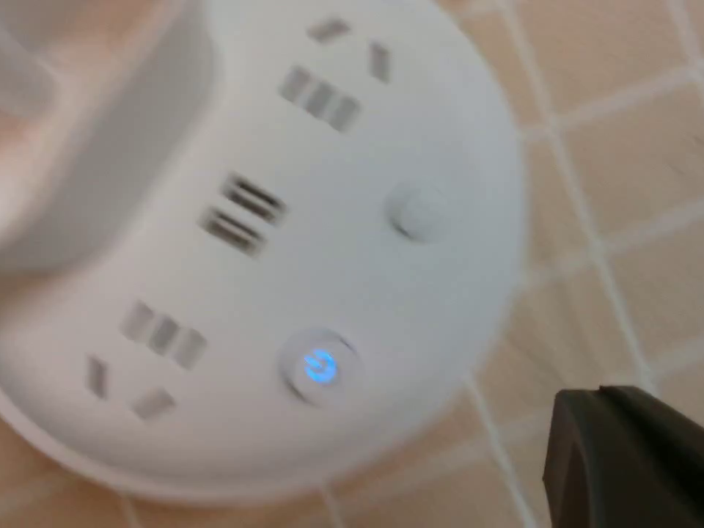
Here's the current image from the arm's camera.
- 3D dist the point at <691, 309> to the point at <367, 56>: 10.3cm.
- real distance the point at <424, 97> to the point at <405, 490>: 9.3cm.
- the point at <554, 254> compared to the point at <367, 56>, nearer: The point at <367, 56>.
